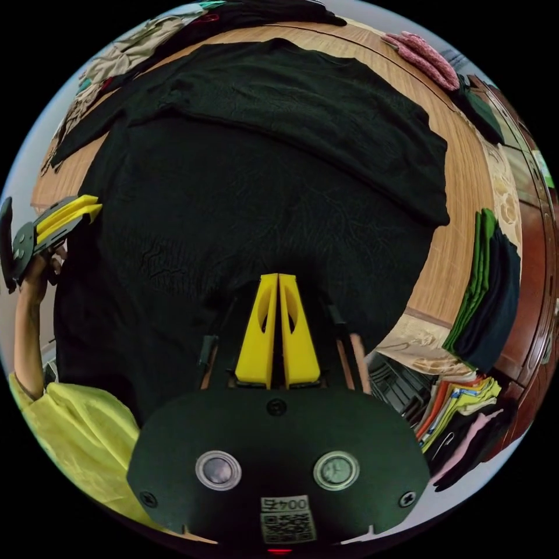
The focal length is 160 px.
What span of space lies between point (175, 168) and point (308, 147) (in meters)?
0.18

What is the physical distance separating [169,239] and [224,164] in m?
0.12

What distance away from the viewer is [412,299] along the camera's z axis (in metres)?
0.21

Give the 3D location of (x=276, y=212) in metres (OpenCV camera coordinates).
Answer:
(-0.005, -0.081, 0.177)

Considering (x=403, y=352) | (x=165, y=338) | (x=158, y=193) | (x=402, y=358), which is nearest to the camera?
(x=158, y=193)

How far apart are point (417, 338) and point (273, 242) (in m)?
0.31

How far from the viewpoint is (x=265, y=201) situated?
174 millimetres

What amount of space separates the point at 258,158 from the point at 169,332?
269 millimetres

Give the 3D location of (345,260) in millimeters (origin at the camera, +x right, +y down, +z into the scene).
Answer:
(79, -27, 189)

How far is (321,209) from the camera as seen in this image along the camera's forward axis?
0.18 metres

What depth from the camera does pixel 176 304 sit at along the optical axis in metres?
0.20

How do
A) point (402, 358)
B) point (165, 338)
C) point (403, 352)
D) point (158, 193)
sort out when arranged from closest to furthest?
point (158, 193) → point (165, 338) → point (403, 352) → point (402, 358)

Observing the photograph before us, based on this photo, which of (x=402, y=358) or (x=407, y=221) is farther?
(x=402, y=358)

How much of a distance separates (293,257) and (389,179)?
0.586 ft

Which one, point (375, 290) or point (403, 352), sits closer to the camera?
point (375, 290)

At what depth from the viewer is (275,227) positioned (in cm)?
18.0

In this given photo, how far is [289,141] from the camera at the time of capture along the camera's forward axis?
157mm

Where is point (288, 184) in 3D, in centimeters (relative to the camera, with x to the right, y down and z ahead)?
(0.9, -11.5, 17.2)

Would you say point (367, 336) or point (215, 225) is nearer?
point (215, 225)

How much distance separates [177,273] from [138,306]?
96 millimetres

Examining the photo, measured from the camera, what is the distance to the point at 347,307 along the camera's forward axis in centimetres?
19.9

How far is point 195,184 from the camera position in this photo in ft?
0.54

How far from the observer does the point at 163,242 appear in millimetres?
176
